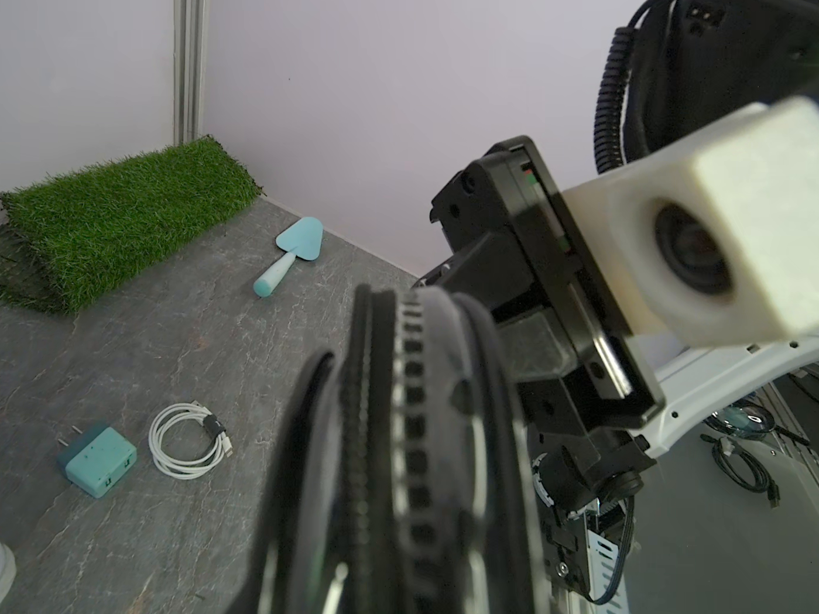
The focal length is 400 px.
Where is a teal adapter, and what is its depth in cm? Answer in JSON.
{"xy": [100, 455], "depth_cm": 34.2}
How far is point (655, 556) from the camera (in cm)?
47.4
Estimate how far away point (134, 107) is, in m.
0.655
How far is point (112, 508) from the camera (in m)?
0.339
